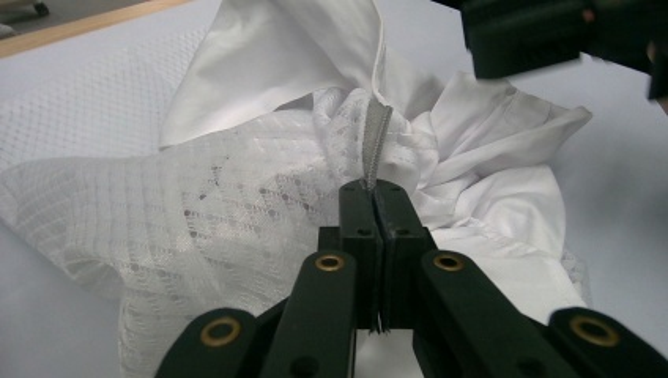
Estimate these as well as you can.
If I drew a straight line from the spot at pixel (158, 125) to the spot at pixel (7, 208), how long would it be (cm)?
I get 10 centimetres.
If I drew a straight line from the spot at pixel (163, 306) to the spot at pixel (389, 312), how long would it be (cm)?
I get 10 centimetres.
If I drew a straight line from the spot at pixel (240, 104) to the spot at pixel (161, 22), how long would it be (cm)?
I get 22 centimetres.
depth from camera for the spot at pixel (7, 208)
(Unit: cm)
About 19 centimetres.
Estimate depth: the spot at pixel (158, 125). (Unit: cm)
24 centimetres from the camera.
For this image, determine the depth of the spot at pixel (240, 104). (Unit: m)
Depth: 0.20 metres.
